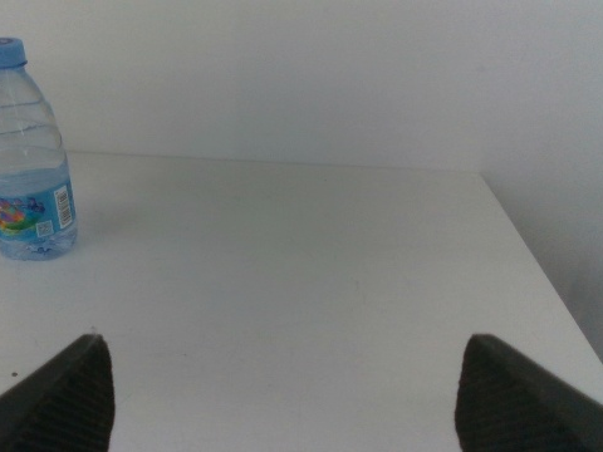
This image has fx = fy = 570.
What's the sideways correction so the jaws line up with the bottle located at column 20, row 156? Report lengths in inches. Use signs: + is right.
-6.9
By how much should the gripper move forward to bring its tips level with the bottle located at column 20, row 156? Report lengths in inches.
11.6
